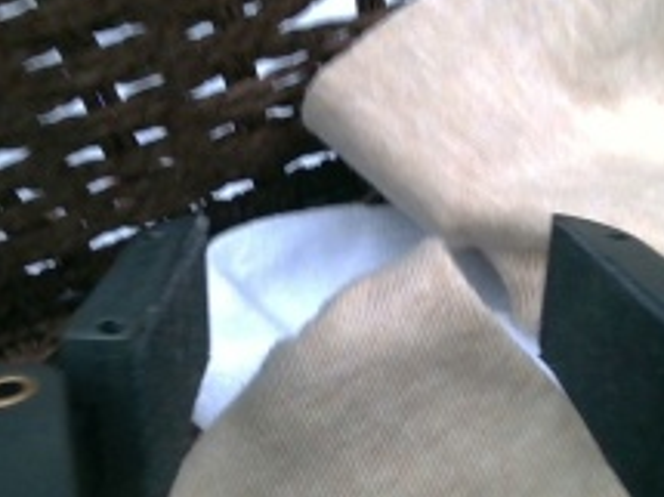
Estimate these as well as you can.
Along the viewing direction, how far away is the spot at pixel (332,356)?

4.2 in

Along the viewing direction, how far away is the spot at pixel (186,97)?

5.2 in

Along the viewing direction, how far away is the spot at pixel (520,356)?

4.1 in

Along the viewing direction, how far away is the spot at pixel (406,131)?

4.8 in

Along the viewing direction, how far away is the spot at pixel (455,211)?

4.8 in

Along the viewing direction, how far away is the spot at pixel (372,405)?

4.2 in

